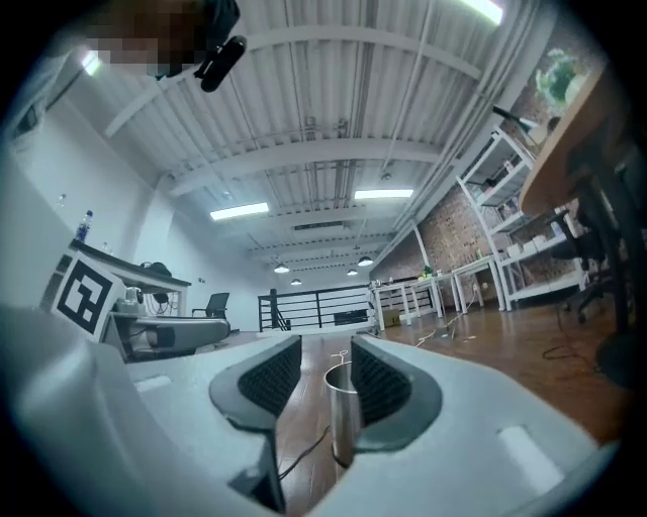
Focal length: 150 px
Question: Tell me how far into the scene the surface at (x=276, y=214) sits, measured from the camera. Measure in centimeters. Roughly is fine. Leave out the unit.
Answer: 387

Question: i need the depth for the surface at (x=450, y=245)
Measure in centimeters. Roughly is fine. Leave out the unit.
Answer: 280

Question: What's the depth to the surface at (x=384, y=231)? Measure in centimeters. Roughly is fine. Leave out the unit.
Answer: 546

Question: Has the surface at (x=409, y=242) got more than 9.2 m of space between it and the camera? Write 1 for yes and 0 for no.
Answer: 0

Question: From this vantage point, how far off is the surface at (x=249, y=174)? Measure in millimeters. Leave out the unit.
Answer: 2488

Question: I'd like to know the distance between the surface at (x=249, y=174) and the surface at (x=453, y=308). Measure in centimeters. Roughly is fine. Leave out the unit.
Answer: 512

